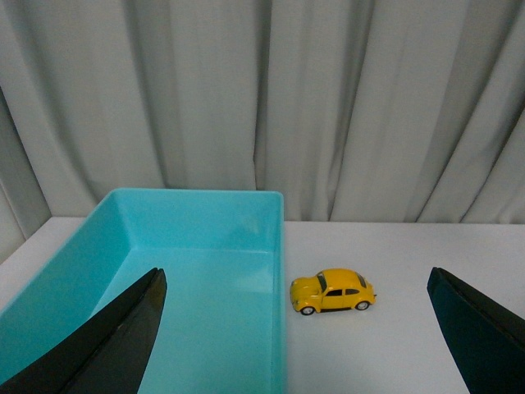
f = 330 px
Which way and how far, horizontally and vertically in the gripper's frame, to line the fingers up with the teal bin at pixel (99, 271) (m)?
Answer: Left by 0.216 m, down by 0.215 m
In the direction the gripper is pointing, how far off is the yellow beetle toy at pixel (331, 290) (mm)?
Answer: 204 mm
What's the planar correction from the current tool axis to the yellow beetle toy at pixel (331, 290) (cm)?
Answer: Right by 7.4 cm, down by 21.5 cm
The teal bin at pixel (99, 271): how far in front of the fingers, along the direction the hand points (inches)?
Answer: 9.4 in
